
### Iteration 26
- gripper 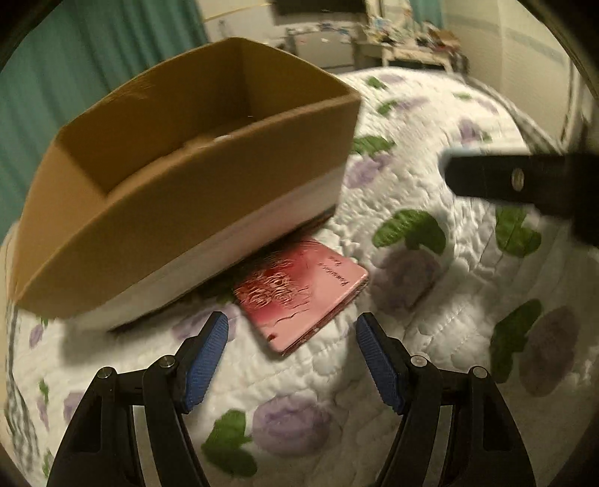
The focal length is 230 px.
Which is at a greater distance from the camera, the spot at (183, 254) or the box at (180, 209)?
the spot at (183, 254)
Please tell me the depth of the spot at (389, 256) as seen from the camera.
about 12.5 cm
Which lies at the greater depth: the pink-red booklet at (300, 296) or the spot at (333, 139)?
the pink-red booklet at (300, 296)

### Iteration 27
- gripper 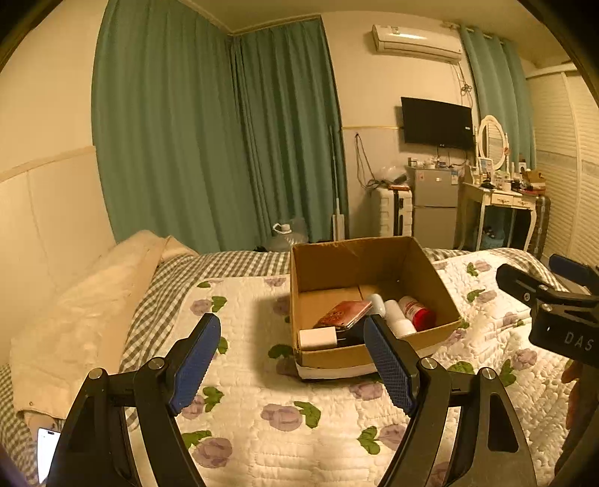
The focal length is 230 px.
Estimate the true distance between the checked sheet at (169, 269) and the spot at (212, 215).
about 102.3 cm
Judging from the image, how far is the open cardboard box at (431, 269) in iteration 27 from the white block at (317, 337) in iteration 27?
about 19.8 cm
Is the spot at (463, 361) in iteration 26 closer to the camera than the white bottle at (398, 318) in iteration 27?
yes
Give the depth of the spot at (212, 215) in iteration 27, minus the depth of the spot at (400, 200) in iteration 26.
139.4 cm
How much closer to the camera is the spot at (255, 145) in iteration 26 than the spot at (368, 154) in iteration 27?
173.4 cm
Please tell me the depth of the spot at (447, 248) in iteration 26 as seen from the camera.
about 12.0 cm
